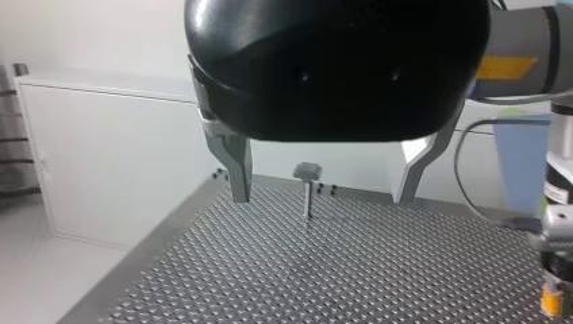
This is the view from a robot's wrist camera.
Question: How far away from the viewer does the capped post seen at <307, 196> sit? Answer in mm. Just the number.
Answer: 762

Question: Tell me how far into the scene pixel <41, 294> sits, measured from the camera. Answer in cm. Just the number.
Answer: 148.5

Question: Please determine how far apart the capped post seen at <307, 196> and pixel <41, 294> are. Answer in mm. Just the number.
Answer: 1244

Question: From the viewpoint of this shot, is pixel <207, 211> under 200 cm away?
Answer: Yes

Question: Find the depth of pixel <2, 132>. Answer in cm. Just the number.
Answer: 185.2

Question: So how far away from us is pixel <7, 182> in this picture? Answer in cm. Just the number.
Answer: 198.4

